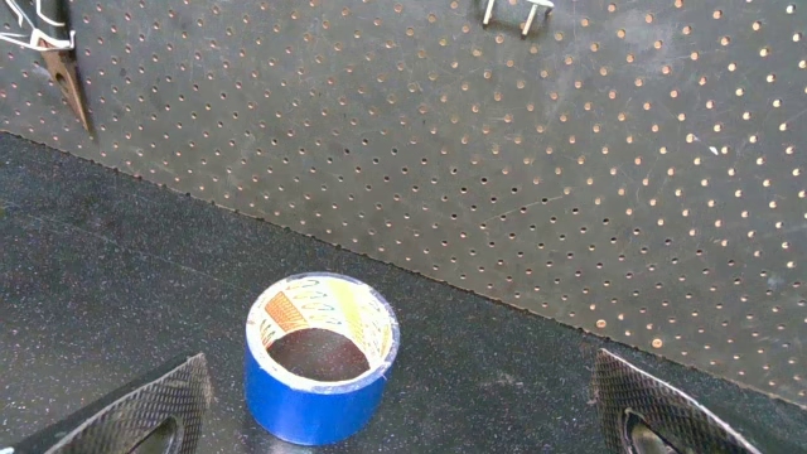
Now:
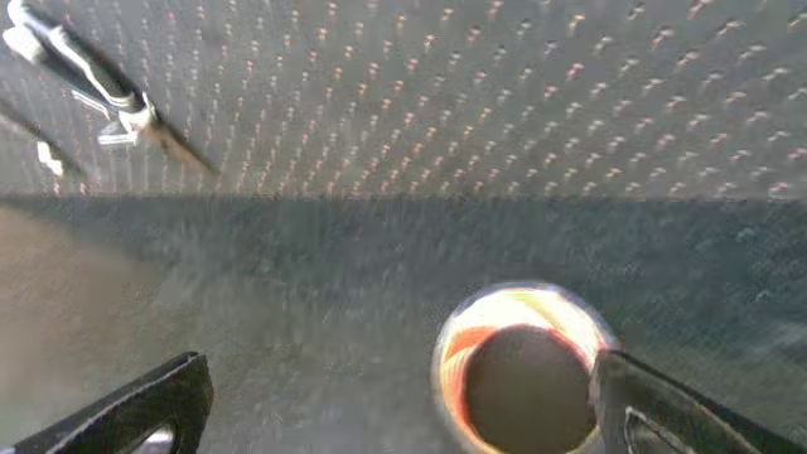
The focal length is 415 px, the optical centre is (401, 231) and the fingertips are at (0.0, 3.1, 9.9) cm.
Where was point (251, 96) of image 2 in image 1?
[180, 82]
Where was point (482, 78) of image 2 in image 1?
[366, 143]
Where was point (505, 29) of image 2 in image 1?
[392, 118]
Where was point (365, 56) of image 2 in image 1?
[293, 92]
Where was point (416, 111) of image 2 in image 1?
[311, 148]
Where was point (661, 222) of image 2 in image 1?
[453, 299]
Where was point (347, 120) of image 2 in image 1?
[250, 134]
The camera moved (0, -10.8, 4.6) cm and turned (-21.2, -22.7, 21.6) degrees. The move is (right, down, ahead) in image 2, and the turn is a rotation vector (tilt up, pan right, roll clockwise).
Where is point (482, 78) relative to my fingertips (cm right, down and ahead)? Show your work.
Match in image 1: (366, 143)
Lens distortion: small
Without the rotation = (366, 143) rotated by (21.2, 22.7, -21.6) degrees = (470, -54)
Disparity in y = -54 − 78 = -132 px
Pixels from centre = -54 − 231 = -285 px
Depth = (focal length × move down − pixels from centre × move ahead) / disparity = (415 × (-10.8) − (-285) × 4.6) / (-132) = (-4482 − (-1311)) / (-132) = -3171 / (-132) = 24.0 cm
Right of the camera = (x − centre x) × depth / focal length = (482 − 401) × 24.0 / 415 = 4.7 cm
Down from the camera = (y − centre y) × depth / focal length = (78 − 231) × 24.0 / 415 = -8.8 cm
From the fingertips = (right, down, depth) − fingertips = (4.7, -8.8, 24.0) − (0.0, 3.1, 9.9) = (4.7, -11.9, 14.1) cm
Between the fingers? no
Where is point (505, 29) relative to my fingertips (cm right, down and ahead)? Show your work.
Match in image 1: (392, 118)
Lens distortion: small
Without the rotation = (392, 118) rotated by (21.2, 22.7, -21.6) degrees = (489, -106)
Disparity in y = -106 − 29 = -135 px
Pixels from centre = -106 − 231 = -337 px
Depth = (focal length × move down − pixels from centre × move ahead) / disparity = (415 × (-10.8) − (-337) × 4.6) / (-135) = (-4482 − (-1550.2)) / (-135) = -2931.8 / (-135) = 21.7 cm
Right of the camera = (x − centre x) × depth / focal length = (505 − 401) × 21.7 / 415 = 5.4 cm
Down from the camera = (y − centre y) × depth / focal length = (29 − 231) × 21.7 / 415 = -10.6 cm
From the fingertips = (right, down, depth) − fingertips = (5.4, -10.6, 21.7) − (0.0, 3.1, 9.9) = (5.4, -13.7, 11.8) cm
Between the fingers? no
